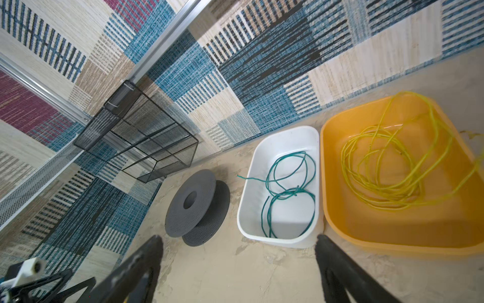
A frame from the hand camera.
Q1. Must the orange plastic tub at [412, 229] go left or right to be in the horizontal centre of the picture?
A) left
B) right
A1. A)

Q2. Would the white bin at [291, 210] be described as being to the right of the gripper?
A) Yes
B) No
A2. A)

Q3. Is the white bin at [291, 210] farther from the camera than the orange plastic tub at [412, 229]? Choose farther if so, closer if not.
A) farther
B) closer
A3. A)

